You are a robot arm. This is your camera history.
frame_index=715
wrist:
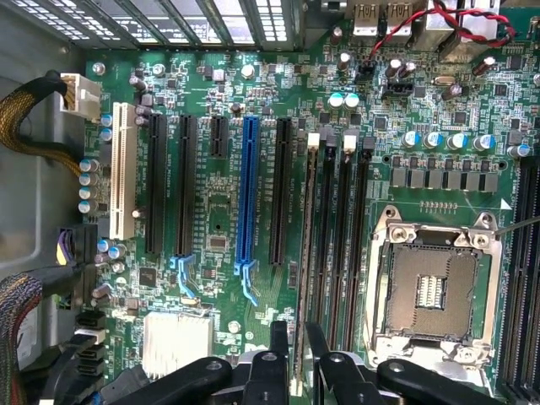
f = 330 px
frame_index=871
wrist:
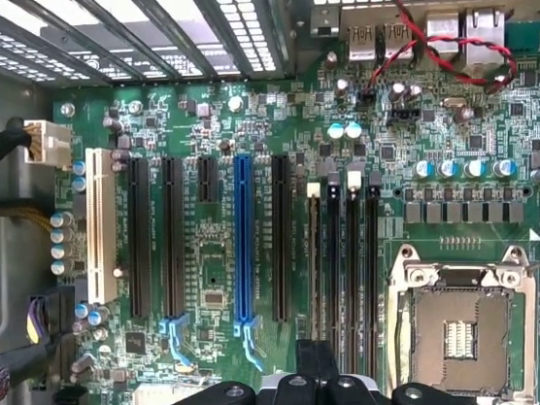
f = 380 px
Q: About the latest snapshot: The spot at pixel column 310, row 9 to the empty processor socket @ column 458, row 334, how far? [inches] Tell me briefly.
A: About 7.2 in.
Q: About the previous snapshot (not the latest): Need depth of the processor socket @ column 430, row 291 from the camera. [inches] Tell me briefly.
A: Depth: 8.0 in.
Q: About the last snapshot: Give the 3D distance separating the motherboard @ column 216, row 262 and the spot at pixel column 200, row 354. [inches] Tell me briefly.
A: About 2.2 in apart.
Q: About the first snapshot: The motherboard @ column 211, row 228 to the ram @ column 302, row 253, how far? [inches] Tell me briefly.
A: 2.4 in or so.
